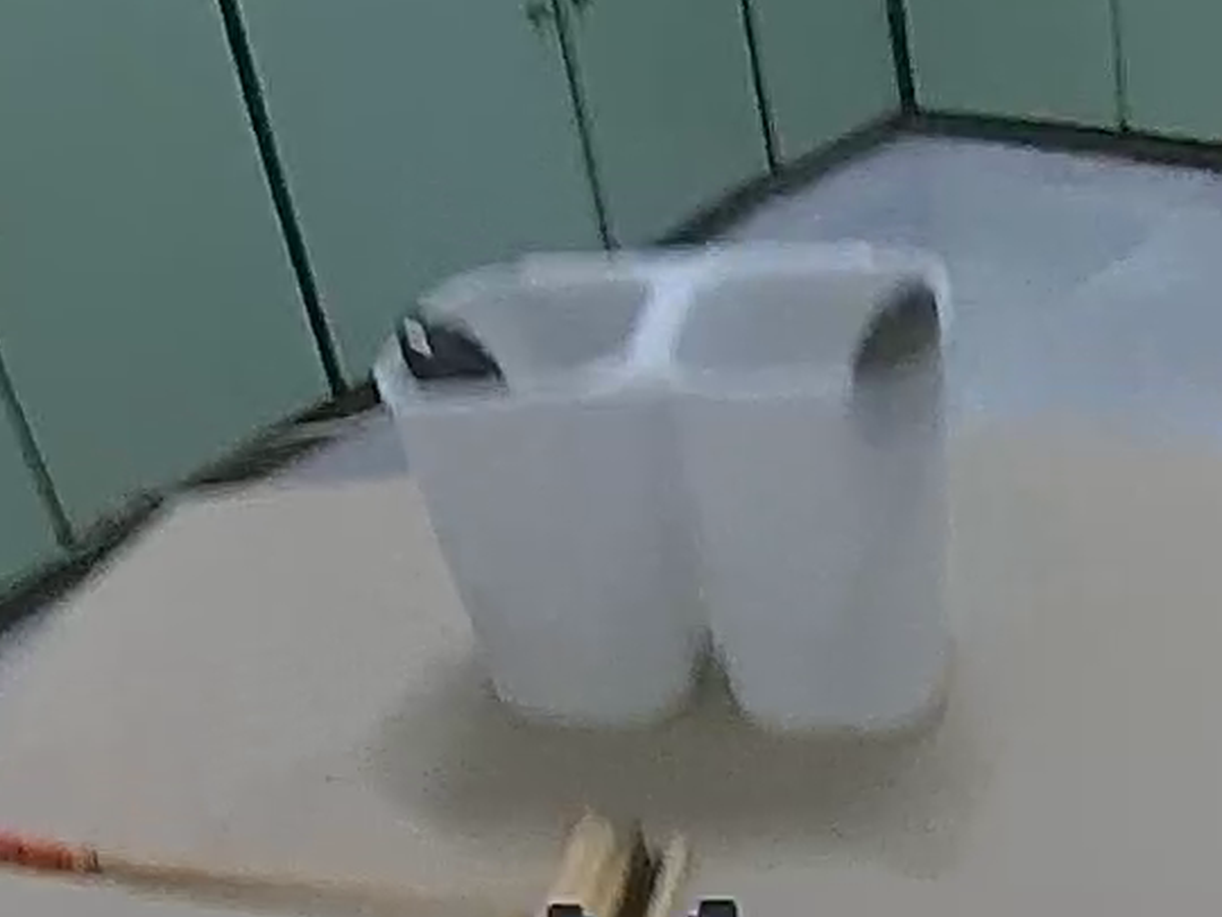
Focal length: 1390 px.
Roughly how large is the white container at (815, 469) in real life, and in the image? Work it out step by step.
Actual span: about 13.6 cm
Edge pixels: (808, 245), (811, 732)
Apparent span = sqrt((811 - 808)^2 + (732 - 245)^2) = 487 px
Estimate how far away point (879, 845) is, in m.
0.35
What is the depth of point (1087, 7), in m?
2.16
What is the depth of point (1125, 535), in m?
0.45
